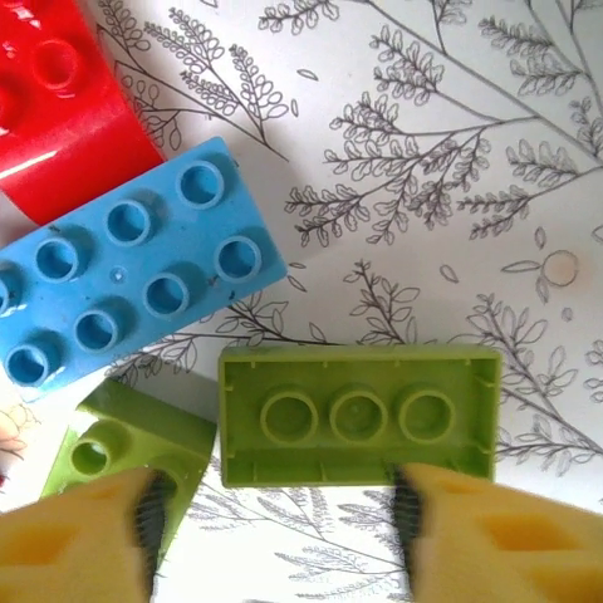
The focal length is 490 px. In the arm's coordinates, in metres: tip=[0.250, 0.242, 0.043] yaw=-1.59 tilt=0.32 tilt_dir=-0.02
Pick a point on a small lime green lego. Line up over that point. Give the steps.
Small lime green lego: at (314, 415)
Where the gripper would land: (277, 449)
Offset right in the image ≈ 0.008 m
Offset up in the image ≈ 0.008 m
Image right, in the arm's axes = (cos(yaw), sin(yaw)) = (cos(-1.59), sin(-1.59)) = (-0.019, -1.000)
Image up, in the arm's axes = (-sin(yaw), cos(yaw)) = (1.000, -0.019)
Move = offset right · image right + offset up · image up = 0.008 · (-0.019, -1.000) + 0.008 · (1.000, -0.019) = (0.008, -0.008) m
Target = tip + move = (0.250, 0.242) + (0.008, -0.008) = (0.258, 0.234) m
Distance to move = √(0.008² + (-0.008)²) = 0.011 m
Lined up before moving (within 0.02 m)? 0.011 < 0.02, so yes
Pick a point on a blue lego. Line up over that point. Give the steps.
Blue lego: at (175, 244)
Where the gripper would land: (277, 449)
Offset right in the image ≈ -0.020 m
Offset up in the image ≈ 0.046 m
Image right, in the arm's axes = (cos(yaw), sin(yaw)) = (cos(-1.59), sin(-1.59)) = (-0.019, -1.000)
Image up, in the arm's axes = (-sin(yaw), cos(yaw)) = (1.000, -0.019)
Move = offset right · image right + offset up · image up = -0.020 · (-0.019, -1.000) + 0.046 · (1.000, -0.019) = (0.046, 0.019) m
Target = tip + move = (0.250, 0.242) + (0.046, 0.019) = (0.296, 0.261) m
Distance to move = √(0.046² + 0.019²) = 0.050 m
Lined up before moving (within 0.02 m)? 0.050 ≥ 0.02, so no
